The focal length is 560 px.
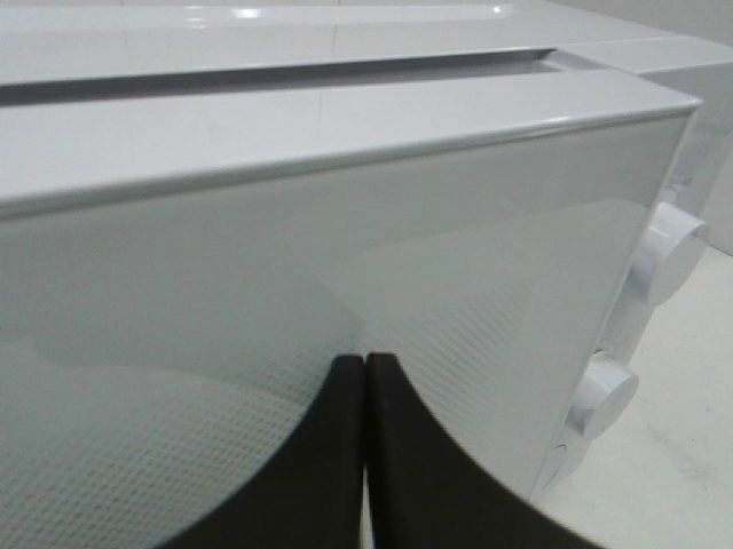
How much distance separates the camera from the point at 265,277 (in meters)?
0.099

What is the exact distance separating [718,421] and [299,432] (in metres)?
0.436

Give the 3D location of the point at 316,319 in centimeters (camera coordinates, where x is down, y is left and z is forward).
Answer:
(1.4, 0.9, 11.1)

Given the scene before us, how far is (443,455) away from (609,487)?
0.338 meters

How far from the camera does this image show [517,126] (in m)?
0.119

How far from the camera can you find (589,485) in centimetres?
35.9

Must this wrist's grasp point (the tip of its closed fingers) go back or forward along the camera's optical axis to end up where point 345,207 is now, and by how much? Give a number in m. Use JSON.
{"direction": "back", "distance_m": 0.018}

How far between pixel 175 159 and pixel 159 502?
68mm

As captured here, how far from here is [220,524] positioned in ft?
0.205

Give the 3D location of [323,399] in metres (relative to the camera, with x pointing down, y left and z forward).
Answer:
(0.025, 0.007, 0.096)

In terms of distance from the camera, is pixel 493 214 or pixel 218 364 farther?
pixel 493 214

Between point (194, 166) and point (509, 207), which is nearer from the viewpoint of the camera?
point (194, 166)

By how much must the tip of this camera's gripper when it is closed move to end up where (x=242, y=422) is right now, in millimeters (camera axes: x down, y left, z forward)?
(2, 24, -9)

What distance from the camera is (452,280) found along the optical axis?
0.131 metres

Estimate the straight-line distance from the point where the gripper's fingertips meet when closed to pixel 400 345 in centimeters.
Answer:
1.6

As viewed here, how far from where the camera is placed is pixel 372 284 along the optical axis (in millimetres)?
115

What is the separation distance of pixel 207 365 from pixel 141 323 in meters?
0.016

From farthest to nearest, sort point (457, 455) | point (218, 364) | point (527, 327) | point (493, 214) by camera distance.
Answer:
point (527, 327), point (493, 214), point (218, 364), point (457, 455)

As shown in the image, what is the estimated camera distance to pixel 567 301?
17.1 cm

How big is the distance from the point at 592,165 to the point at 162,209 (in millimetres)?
105

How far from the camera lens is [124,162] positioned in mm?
82

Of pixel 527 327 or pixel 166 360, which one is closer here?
pixel 166 360

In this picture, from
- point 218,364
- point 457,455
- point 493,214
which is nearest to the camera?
point 457,455

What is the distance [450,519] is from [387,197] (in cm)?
5.9

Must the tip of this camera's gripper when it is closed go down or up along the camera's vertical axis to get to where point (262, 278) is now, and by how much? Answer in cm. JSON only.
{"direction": "up", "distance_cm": 2.7}

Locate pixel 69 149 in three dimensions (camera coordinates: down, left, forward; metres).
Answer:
(-0.015, 0.043, 0.083)

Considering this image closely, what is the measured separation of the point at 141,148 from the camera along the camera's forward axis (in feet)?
0.283
